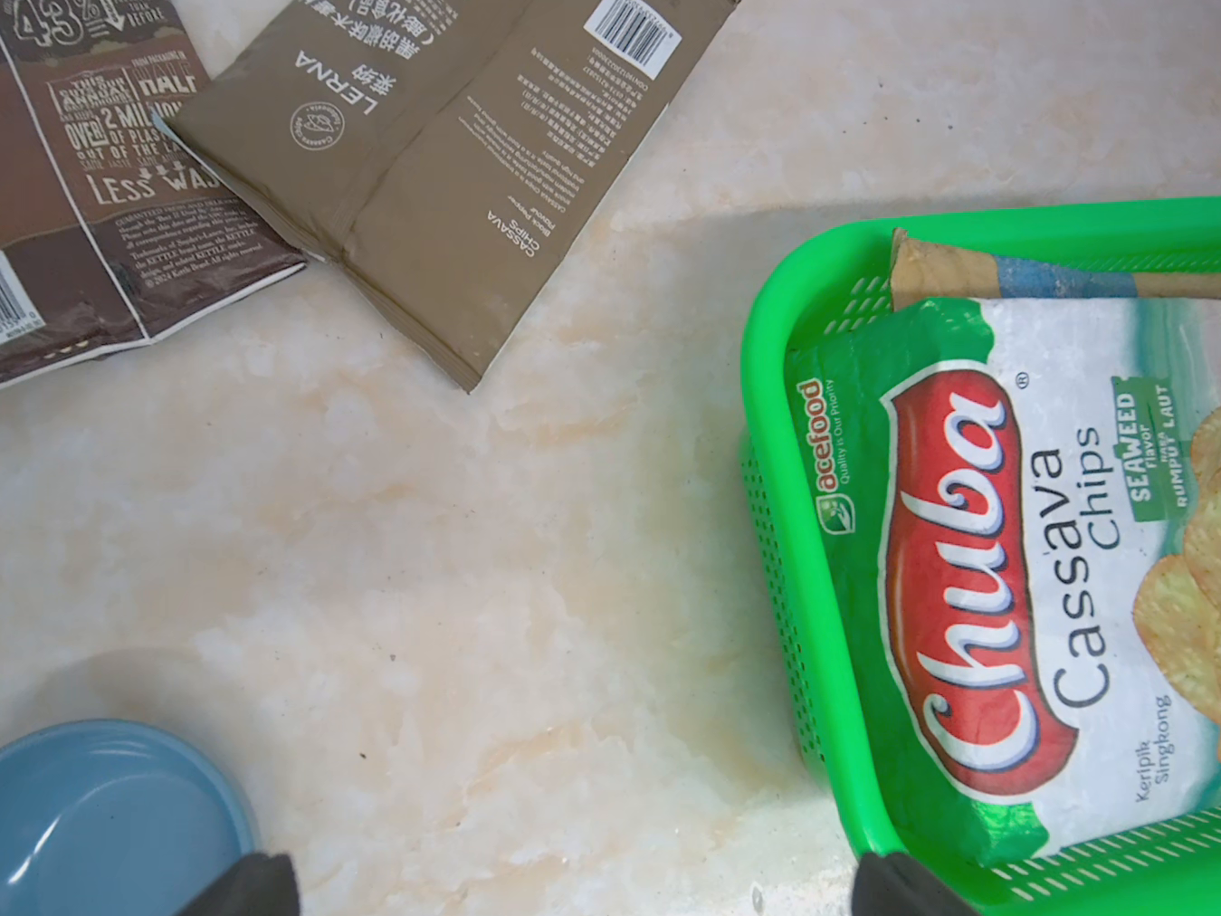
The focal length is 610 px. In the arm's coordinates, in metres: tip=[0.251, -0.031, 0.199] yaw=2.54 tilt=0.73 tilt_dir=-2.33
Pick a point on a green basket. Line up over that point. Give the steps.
Green basket: at (1148, 887)
Going straight down, the gripper lands at: (494, 746)
Error right in the picture ≈ 0.233 m
Error up in the picture ≈ -0.040 m
Picture right, in the arm's axes = (cos(yaw), sin(yaw)) = (cos(2.54), sin(2.54)) = (-0.824, 0.566)
Picture up, in the arm's axes = (-sin(yaw), cos(yaw)) = (-0.566, -0.824)
Move = error right × picture right + error up × picture up = 0.233 × (-0.824, 0.566) + (-0.040) × (-0.566, -0.824) = (-0.169, 0.165) m
New position = tip + move = (0.251, -0.031) + (-0.169, 0.165) = (0.082, 0.134) m
Distance to move = √((-0.169)² + 0.165²) = 0.236 m
Lined up already (within 0.02 m)? 0.236 ≥ 0.02, so no
